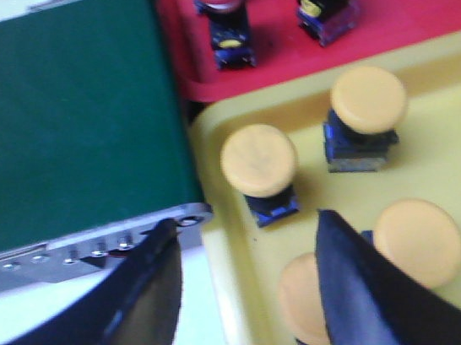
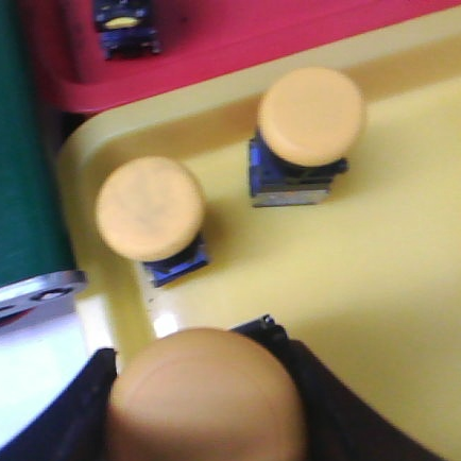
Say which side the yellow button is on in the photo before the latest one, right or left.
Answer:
right
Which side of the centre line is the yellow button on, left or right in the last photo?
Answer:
right
